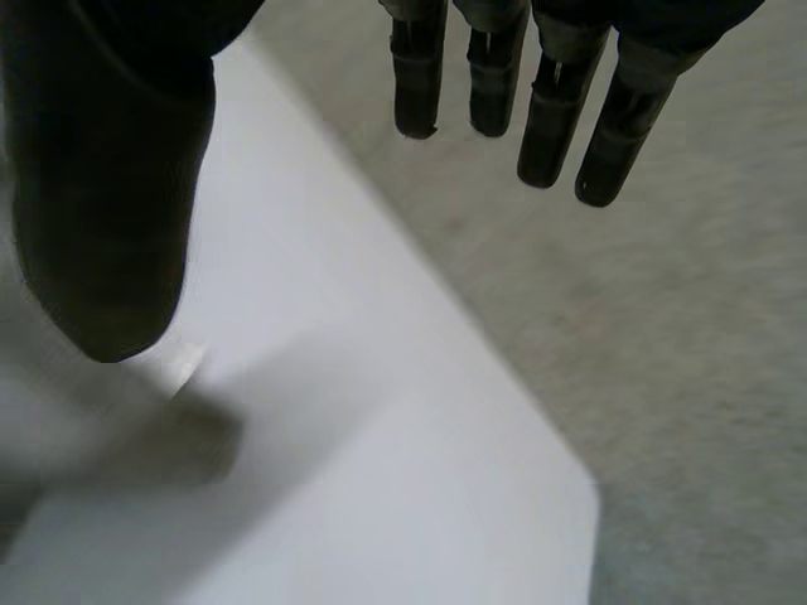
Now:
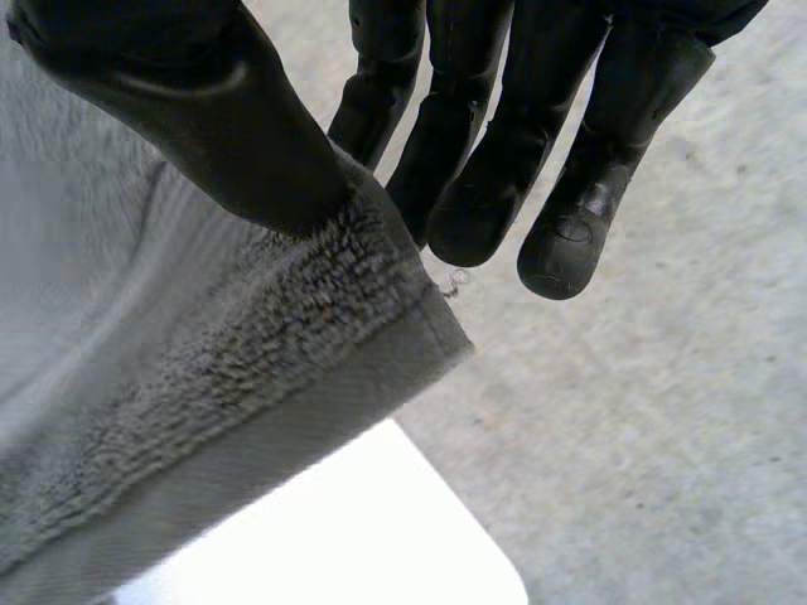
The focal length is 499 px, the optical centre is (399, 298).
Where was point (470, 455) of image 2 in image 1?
[550, 356]
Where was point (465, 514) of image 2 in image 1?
[540, 414]
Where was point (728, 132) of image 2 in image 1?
out of view
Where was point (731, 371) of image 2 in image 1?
out of view
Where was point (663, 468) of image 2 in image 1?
[772, 382]
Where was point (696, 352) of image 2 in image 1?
out of view
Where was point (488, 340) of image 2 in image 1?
[579, 234]
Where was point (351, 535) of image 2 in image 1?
[423, 423]
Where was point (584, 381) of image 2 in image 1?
[688, 282]
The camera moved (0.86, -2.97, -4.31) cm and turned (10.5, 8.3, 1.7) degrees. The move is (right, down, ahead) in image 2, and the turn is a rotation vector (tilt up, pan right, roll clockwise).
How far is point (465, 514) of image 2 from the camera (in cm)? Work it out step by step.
In image 1: (540, 414)
Lens distortion: small
Without the rotation = (540, 414) rotated by (-10.5, -8.3, -1.7) degrees = (475, 507)
Parallax in x = 475 − 465 = 10 px
Pixels from centre = 475 − 399 = 76 px
Depth = (focal length × move right − pixels from centre × move ahead) ÷ parallax = (499 × 0.86 − 76 × (-4.31)) ÷ 10 = (429.14 − (-327.56)) ÷ 10 = 756.7 ÷ 10 = 75.7 cm
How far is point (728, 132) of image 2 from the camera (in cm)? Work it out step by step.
In image 1: out of view, so can't triangulate
Depth by eye ≈ 63.1 cm
